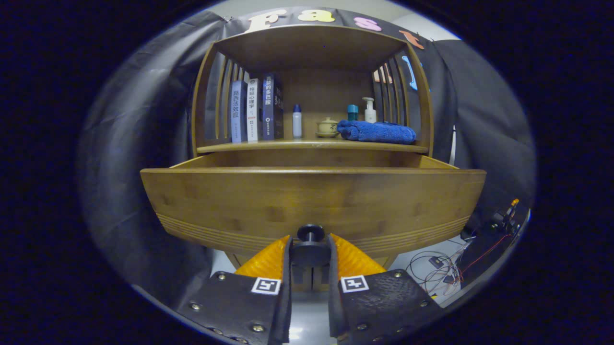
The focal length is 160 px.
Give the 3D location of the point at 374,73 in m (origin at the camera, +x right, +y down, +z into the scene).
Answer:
(0.281, -0.527, 0.491)

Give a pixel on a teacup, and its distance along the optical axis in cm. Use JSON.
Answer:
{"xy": [327, 127], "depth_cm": 50.9}

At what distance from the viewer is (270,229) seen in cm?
15.0

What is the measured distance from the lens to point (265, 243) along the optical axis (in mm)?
155

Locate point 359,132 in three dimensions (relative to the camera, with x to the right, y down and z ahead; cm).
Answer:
(11.1, -11.8, 32.8)

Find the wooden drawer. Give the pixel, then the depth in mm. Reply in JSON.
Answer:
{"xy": [312, 201], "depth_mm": 140}

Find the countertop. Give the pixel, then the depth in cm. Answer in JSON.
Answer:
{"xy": [269, 144], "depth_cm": 29.5}

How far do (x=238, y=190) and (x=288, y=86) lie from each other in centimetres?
61.1

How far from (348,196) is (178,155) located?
0.782 meters

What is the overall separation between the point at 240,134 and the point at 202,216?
371 millimetres

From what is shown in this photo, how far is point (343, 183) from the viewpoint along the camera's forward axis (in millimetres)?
134

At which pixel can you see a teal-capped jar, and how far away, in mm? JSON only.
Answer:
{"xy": [353, 112], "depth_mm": 508}

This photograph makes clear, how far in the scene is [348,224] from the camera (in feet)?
0.485

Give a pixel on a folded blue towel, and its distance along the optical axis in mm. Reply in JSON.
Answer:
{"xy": [376, 132], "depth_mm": 323}

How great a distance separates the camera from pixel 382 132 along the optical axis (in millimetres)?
324

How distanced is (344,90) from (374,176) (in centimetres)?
60.2

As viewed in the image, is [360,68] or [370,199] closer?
[370,199]

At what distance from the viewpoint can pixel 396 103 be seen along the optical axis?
393 mm

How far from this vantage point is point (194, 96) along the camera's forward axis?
0.239 metres

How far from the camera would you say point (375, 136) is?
324 millimetres

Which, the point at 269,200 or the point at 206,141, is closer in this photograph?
the point at 269,200

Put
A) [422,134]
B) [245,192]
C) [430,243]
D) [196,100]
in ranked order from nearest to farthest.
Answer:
[245,192] → [430,243] → [196,100] → [422,134]

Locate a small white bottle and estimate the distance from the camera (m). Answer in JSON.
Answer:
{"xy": [297, 121], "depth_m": 0.510}
